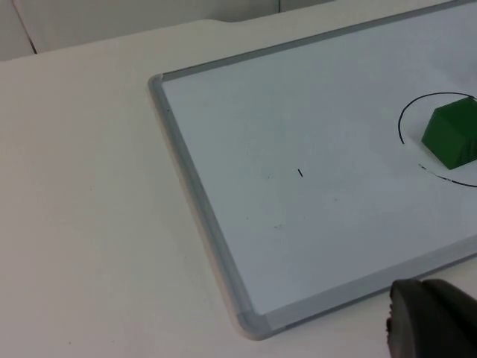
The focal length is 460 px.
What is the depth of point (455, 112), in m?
0.486
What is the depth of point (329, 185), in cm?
49.2
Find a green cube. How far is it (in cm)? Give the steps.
Position in the image: (449, 137)
Edge pixels: (449, 104), (449, 168)
Apparent size = 168 − 104 = 64 px
Physical size ≈ 6.8 cm
Depth = focal length × physical size ÷ apparent size = 460 × 6.8 ÷ 64 = 48.9 cm
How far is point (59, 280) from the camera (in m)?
0.431
